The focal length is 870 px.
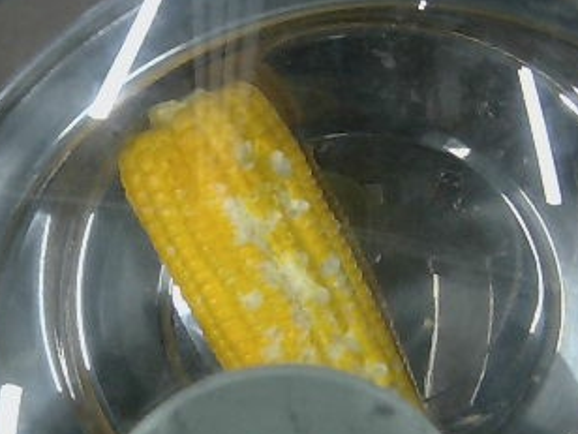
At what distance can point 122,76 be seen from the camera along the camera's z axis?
0.215 m

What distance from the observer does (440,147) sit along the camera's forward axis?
0.838 ft

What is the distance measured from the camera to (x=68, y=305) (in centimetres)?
24.7

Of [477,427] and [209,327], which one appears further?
[477,427]

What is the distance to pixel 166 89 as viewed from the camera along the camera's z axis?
0.223 m

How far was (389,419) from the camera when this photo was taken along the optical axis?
0.153 metres

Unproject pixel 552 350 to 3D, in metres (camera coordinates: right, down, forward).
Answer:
(0.079, 0.040, 0.271)

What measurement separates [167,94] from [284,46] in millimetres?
32

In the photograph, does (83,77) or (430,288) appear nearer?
(83,77)

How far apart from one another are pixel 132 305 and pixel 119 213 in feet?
0.097

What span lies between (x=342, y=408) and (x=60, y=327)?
121 millimetres

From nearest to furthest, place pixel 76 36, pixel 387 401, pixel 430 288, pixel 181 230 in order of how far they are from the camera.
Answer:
pixel 387 401 → pixel 76 36 → pixel 181 230 → pixel 430 288

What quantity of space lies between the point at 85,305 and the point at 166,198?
42mm

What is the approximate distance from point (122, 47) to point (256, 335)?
8.7 centimetres

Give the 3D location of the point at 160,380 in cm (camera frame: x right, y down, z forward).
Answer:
(-3.9, 5.0, 26.2)

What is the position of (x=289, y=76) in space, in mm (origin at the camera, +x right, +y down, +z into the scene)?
(0, -38, 235)

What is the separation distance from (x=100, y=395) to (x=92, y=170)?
0.070m

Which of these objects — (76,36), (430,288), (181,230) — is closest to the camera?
(76,36)

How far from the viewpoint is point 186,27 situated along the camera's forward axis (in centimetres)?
21.0

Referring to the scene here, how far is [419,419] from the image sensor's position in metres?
0.155

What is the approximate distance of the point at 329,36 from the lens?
0.224 m

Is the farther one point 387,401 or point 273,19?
point 273,19

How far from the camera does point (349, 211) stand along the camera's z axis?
27.2 centimetres
